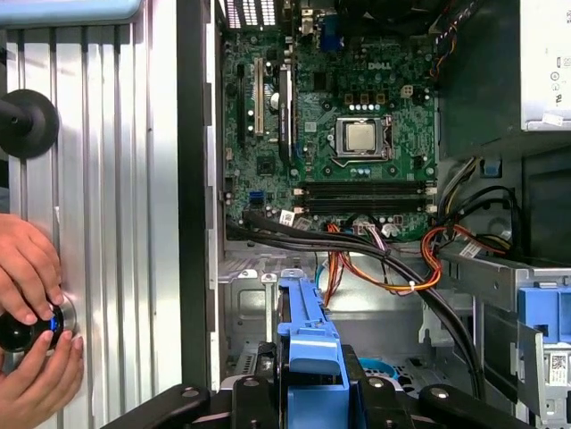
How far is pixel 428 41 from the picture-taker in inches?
15.99

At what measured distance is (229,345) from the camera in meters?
0.427

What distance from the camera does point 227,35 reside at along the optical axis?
41.1 cm

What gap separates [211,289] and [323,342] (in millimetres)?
155

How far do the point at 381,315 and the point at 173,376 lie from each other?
268 millimetres

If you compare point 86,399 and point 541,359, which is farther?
point 86,399

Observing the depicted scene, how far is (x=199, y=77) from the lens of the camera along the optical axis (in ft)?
0.836

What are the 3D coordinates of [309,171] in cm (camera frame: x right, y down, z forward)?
(2.7, -5.6, 41.3)

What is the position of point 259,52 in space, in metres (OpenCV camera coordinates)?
(-0.031, -0.195, 0.412)

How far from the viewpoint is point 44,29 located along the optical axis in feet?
1.419

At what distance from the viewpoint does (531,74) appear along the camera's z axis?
26.7 centimetres

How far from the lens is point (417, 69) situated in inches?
16.10

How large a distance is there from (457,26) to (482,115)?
0.379 ft

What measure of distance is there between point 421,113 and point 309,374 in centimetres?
37.3

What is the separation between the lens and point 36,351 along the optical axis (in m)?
0.388

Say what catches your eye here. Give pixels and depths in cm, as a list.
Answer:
- blue rail (308, 348): 12.0 cm

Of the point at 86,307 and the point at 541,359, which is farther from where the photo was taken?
the point at 86,307

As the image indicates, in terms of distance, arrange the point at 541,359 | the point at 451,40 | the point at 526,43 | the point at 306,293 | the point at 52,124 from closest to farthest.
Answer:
1. the point at 306,293
2. the point at 541,359
3. the point at 526,43
4. the point at 451,40
5. the point at 52,124
